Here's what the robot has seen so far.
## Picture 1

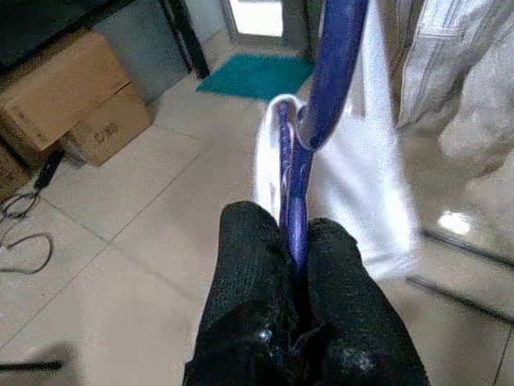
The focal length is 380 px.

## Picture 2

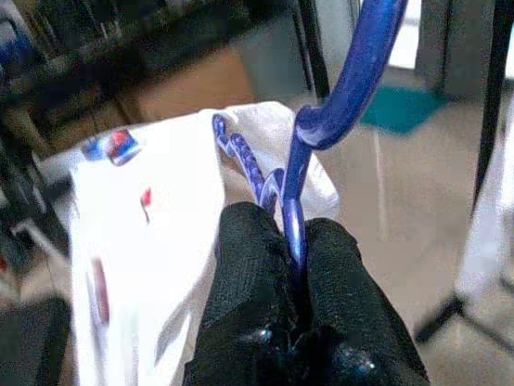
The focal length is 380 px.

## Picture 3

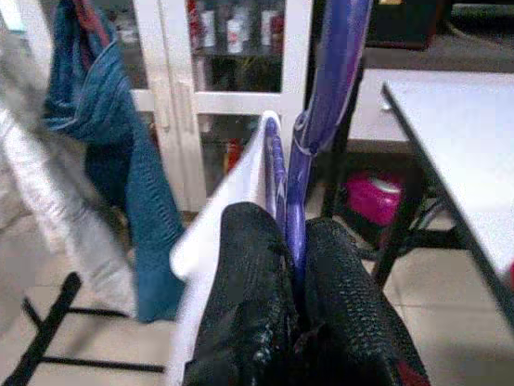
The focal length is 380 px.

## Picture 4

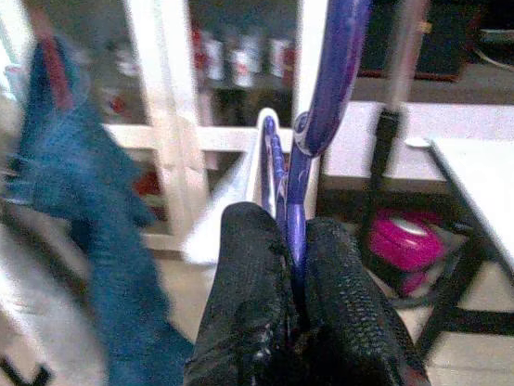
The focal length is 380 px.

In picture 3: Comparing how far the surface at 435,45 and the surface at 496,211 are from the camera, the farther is the surface at 435,45.
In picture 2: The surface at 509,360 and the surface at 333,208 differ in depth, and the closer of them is the surface at 333,208.
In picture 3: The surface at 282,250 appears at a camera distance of 7 cm.
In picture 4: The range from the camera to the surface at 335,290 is 6 cm.
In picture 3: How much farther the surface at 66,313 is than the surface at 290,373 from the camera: 96 cm.
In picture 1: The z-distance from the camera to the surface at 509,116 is 42 cm.
